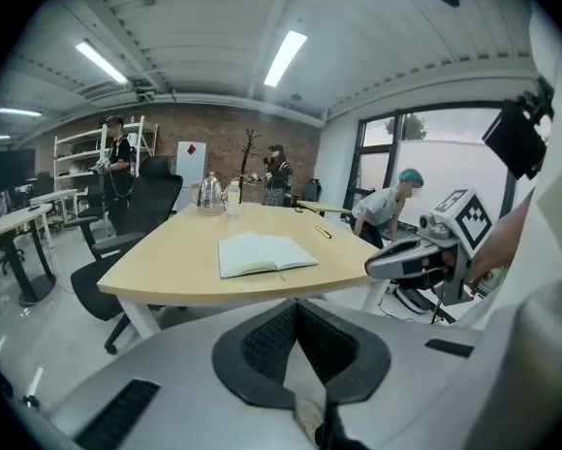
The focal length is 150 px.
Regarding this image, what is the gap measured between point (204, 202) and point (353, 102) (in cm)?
335.6

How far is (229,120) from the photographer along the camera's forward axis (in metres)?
2.96

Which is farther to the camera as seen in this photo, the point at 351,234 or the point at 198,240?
the point at 351,234

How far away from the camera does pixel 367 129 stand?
244.1cm

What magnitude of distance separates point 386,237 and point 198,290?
2.66 meters

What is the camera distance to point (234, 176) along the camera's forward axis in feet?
11.09

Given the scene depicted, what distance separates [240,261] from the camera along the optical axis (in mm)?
368

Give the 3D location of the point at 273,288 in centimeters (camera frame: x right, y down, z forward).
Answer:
(-1.8, 14.4, 31.4)

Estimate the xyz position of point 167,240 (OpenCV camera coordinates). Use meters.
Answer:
(-0.397, 0.049, 0.443)

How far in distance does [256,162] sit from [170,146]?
2.10 m

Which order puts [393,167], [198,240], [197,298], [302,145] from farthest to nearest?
[302,145] > [393,167] > [198,240] > [197,298]

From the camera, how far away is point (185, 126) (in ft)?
8.97

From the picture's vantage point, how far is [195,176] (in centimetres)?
259.2

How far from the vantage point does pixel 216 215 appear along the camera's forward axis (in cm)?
78.6

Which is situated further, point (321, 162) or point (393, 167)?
point (321, 162)

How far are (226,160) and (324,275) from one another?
3.59m

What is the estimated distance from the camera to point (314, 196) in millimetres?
3505

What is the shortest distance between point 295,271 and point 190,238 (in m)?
0.39

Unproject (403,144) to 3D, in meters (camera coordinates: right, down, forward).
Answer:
(1.952, -1.327, 1.744)

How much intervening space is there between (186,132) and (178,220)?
3.47 metres

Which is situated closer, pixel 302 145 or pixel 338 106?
pixel 338 106

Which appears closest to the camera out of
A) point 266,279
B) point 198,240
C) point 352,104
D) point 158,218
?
point 266,279

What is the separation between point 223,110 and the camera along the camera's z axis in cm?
284.5
